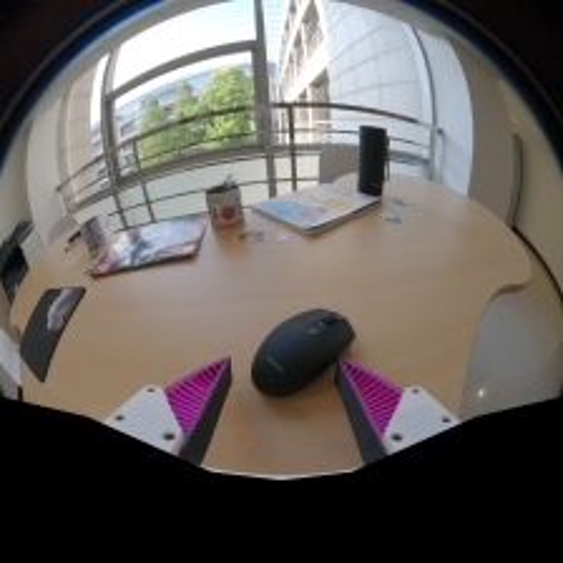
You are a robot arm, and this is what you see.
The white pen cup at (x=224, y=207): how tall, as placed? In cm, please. 8.3
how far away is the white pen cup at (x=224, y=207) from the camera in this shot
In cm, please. 39.5
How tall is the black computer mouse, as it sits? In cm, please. 4.1
